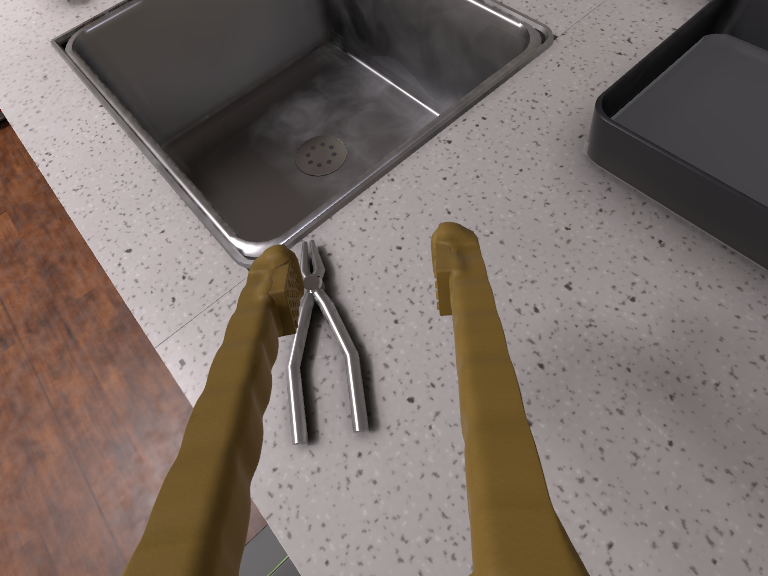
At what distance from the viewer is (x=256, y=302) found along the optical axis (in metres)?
0.136

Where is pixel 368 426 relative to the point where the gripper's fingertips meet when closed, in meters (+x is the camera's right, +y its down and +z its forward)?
(-0.002, 0.100, 0.090)

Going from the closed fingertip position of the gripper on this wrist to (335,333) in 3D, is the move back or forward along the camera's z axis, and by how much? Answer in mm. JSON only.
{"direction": "forward", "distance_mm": 115}

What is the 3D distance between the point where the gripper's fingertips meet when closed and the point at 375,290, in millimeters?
137

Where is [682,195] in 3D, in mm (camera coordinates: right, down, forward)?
(213, -66, 290)

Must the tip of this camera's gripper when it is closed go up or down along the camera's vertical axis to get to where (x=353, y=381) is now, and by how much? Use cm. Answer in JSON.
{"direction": "down", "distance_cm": 7.3}

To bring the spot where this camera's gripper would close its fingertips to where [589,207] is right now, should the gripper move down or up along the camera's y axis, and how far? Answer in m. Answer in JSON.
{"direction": "up", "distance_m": 0.053}

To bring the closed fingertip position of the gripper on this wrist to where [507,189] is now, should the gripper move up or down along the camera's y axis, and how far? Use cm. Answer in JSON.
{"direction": "up", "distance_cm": 7.1}

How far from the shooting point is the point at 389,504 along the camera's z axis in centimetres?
24.8

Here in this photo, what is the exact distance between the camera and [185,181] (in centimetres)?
37.3

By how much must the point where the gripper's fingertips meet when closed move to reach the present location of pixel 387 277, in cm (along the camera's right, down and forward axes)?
(1.0, 0.2, 14.0)

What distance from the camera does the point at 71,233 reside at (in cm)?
156.7

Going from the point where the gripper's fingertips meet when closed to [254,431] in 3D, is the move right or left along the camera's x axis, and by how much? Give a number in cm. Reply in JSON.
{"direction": "left", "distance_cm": 2.1}

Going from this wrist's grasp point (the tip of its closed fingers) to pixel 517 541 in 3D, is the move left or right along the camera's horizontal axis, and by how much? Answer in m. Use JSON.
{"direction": "right", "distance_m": 0.026}

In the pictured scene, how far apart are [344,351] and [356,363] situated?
0.040 feet

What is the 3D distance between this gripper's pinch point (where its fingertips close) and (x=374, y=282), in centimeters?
14.0

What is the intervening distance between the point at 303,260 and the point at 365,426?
13.3 centimetres

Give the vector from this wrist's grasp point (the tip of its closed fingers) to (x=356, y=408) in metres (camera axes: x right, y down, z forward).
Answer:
(-0.010, 0.088, 0.091)

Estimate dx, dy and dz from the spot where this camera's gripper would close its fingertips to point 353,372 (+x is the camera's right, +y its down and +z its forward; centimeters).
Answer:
(-1.3, 6.7, 10.1)
